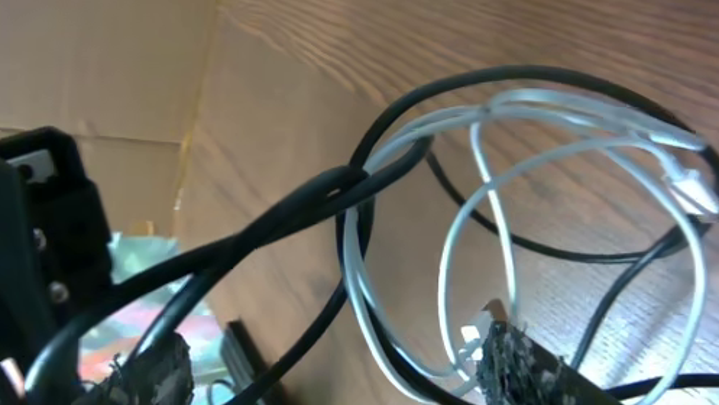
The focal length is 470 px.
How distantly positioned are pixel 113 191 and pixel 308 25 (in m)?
0.551

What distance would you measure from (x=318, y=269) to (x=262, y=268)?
0.138 metres

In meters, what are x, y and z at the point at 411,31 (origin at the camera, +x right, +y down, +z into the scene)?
(0.046, -0.154, 0.427)

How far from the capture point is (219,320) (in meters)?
0.756

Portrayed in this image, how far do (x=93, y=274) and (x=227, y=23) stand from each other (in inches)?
26.53

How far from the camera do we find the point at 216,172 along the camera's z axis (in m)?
0.778

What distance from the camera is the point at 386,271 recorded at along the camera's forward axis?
44.5 cm

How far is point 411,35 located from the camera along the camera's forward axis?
0.427m

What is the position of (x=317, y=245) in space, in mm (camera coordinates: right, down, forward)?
(-49, 49, 538)

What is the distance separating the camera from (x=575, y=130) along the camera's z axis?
0.305m

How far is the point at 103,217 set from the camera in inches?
6.83

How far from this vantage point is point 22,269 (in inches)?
4.38

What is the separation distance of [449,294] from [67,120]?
0.716m

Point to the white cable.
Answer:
[575, 97]

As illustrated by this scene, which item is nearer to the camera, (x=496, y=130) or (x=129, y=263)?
(x=496, y=130)

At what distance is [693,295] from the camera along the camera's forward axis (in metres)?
0.261

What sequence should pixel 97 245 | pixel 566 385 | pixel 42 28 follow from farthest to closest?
pixel 42 28 → pixel 97 245 → pixel 566 385

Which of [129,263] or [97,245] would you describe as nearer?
[97,245]
